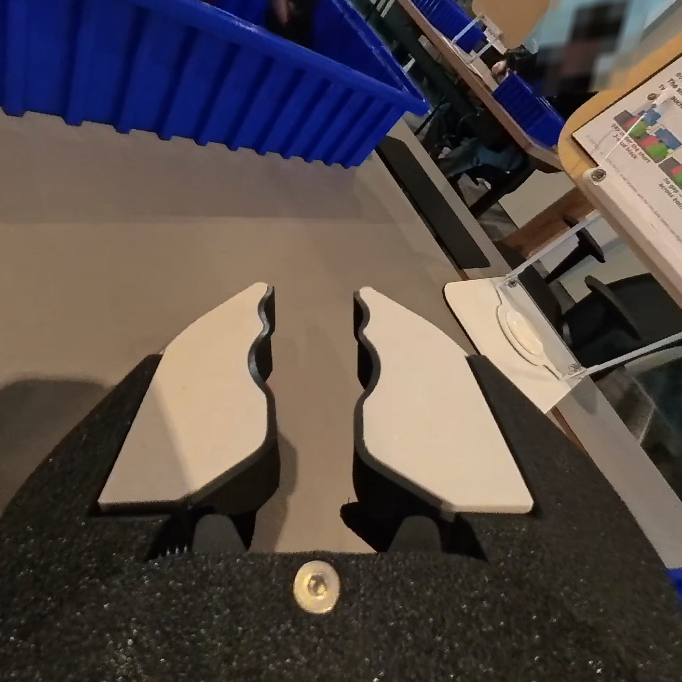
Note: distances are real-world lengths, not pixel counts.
| est. distance the spot at pixel 96,360 to the spot at pixel 228,320 | 0.12 m |
| the spot at pixel 648,418 distance from lens | 3.04 m |
| distance from camera to the spot at pixel 22,143 | 0.21 m |
